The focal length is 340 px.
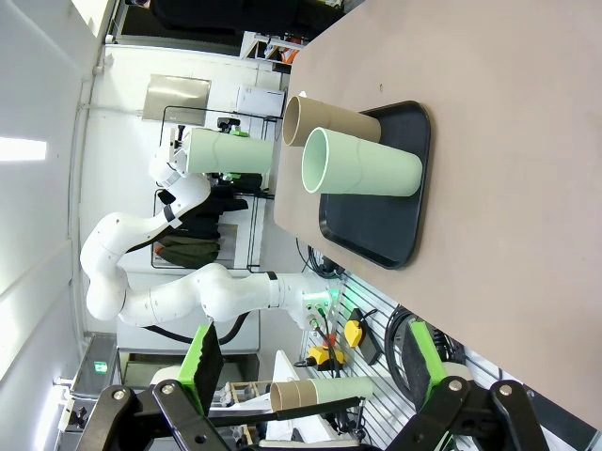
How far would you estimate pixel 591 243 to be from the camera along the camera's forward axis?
23.5 cm

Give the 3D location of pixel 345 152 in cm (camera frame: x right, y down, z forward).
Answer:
(4.9, -10.0, 41.0)

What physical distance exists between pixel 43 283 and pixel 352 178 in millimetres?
3419

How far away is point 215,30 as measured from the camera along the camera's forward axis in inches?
89.90

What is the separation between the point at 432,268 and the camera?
1.468 ft

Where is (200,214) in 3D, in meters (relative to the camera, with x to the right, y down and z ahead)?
(-1.216, -0.224, 3.836)

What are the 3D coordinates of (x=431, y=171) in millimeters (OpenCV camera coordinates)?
(178, -89, 457)

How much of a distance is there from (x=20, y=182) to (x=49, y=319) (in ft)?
4.86

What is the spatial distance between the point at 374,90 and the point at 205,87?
387.0 cm

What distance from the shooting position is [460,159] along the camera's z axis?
40.3 centimetres

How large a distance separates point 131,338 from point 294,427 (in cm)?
360.5

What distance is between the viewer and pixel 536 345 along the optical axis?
28.2 centimetres

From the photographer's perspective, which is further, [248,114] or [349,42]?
[248,114]

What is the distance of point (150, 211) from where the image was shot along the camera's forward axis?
389.6 cm

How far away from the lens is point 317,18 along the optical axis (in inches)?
84.20

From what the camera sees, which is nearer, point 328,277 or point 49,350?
point 328,277

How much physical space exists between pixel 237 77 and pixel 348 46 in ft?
12.29

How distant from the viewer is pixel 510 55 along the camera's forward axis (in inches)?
12.37

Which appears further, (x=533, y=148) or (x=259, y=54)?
(x=259, y=54)

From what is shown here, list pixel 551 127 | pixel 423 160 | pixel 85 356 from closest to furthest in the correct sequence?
pixel 551 127 → pixel 423 160 → pixel 85 356

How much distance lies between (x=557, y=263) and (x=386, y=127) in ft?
1.24

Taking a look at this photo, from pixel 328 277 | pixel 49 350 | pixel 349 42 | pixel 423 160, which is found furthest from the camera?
pixel 49 350

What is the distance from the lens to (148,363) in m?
4.03
